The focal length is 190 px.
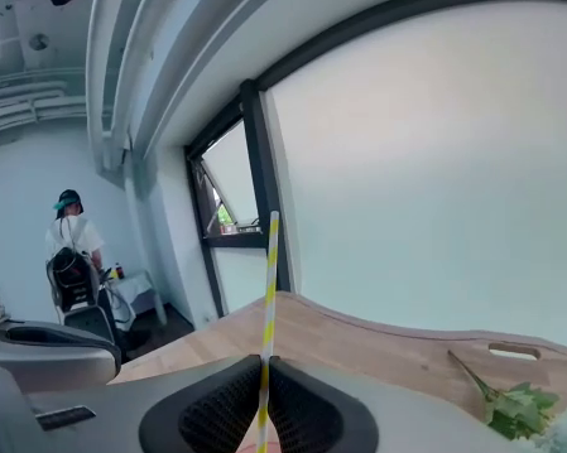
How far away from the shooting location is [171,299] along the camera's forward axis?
6.391ft

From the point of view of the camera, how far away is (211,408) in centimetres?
4.8

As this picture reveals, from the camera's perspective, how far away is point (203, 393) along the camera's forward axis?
0.049 m

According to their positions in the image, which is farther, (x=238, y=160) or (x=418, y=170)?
(x=238, y=160)

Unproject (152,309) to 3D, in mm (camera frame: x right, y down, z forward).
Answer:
(-1646, 994, 1909)

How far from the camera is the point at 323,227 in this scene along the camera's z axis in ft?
2.885

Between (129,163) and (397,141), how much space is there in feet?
7.592

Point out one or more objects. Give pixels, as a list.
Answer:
- straw (269, 278)

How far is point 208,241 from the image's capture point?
152.1 cm

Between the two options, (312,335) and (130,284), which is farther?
(130,284)

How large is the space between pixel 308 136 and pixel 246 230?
31.56 inches

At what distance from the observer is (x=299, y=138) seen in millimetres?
889

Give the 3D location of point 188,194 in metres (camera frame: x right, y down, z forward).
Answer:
(-0.798, -0.289, 1.526)

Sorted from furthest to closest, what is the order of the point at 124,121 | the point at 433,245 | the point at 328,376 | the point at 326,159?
the point at 124,121
the point at 326,159
the point at 433,245
the point at 328,376

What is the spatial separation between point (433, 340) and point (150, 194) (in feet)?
7.186

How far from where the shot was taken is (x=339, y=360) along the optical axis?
0.289 metres

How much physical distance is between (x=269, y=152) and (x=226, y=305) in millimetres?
1349

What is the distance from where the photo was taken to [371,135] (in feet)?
2.220
